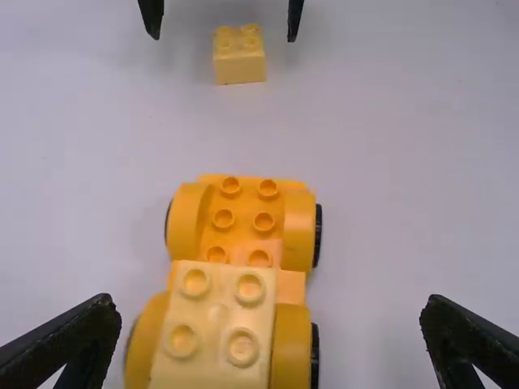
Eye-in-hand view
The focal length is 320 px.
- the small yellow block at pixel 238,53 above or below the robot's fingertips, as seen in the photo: Above
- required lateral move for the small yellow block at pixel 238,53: Left
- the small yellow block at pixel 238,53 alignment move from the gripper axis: Left: 0.017 meters / up: 0.067 meters
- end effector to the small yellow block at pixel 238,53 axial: 0.139 meters
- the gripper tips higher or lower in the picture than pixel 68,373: Higher
